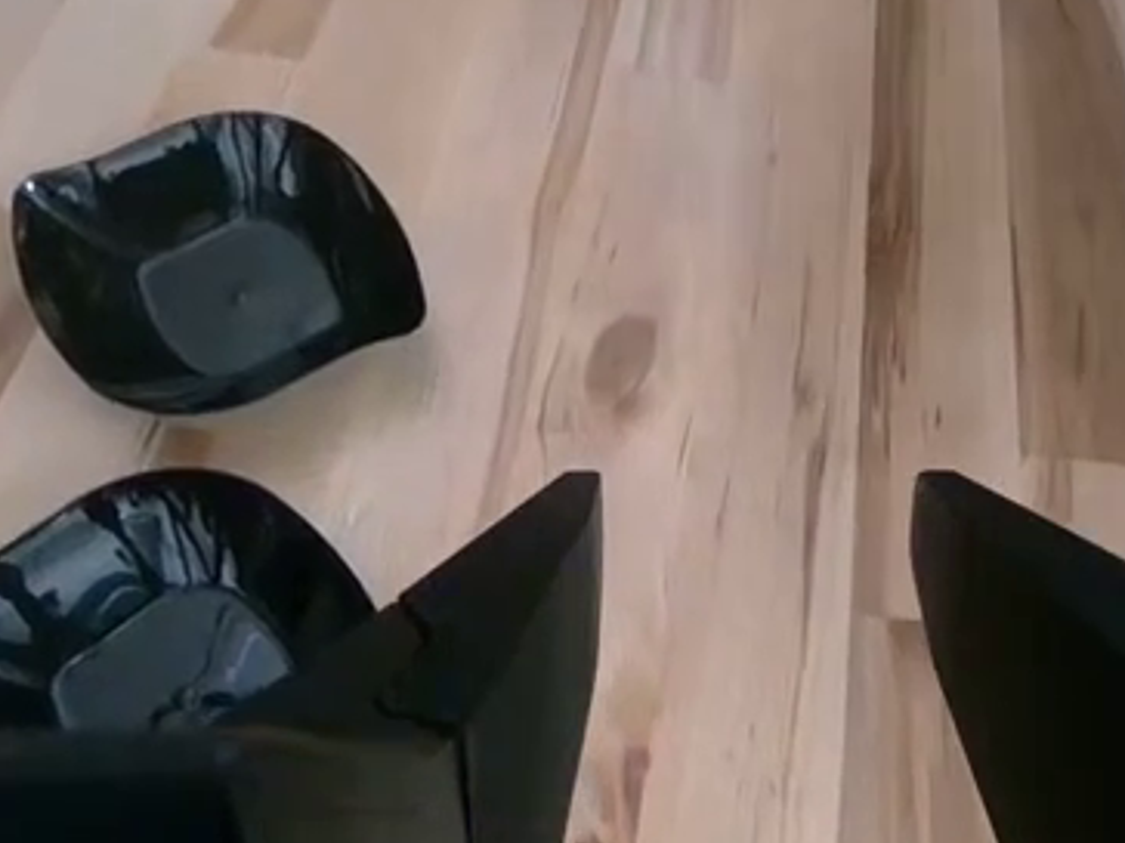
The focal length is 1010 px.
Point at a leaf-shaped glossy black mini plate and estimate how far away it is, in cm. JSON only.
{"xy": [208, 245], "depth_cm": 27.6}
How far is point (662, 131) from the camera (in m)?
0.316
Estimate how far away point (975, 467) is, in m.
0.268
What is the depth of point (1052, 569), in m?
0.079
